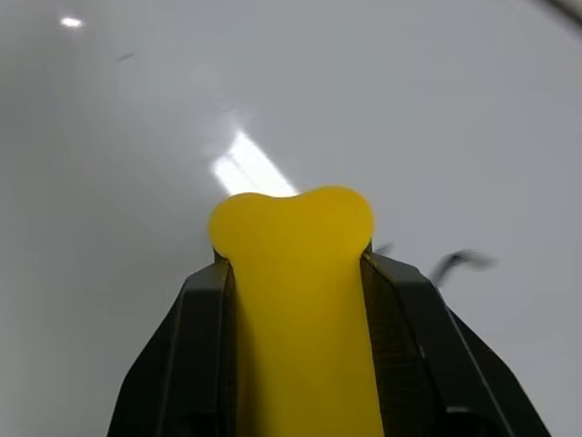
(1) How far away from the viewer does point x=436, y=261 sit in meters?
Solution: 0.134
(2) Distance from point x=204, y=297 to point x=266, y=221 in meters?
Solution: 0.027
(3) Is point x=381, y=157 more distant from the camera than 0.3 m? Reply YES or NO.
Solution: NO
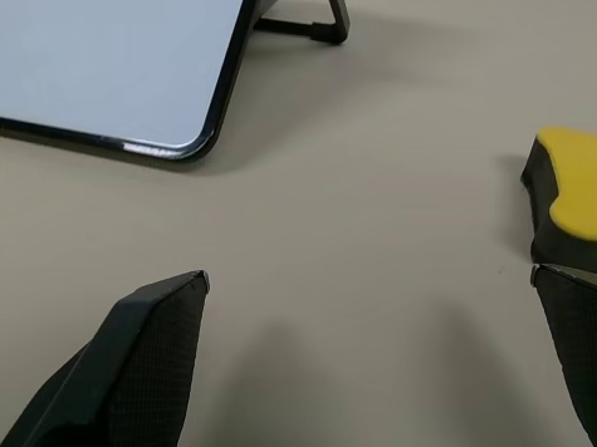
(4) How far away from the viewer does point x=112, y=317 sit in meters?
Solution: 0.074
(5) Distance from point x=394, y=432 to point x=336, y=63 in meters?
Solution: 0.182
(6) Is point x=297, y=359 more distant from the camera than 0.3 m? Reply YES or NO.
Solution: NO
